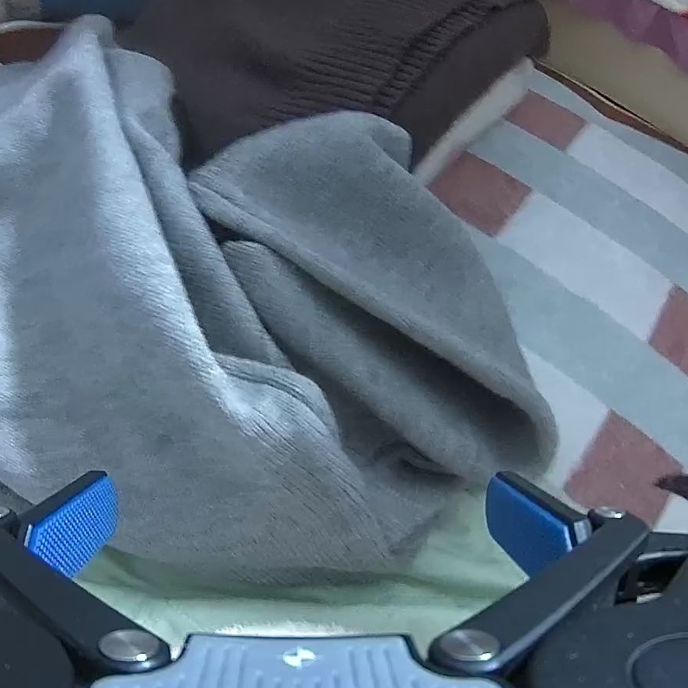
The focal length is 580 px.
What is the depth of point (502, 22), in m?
0.355
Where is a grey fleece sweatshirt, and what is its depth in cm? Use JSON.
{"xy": [281, 348], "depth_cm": 26.8}
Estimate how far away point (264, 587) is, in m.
0.282
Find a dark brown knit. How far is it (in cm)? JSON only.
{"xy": [316, 15], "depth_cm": 34.9}
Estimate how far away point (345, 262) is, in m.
0.270
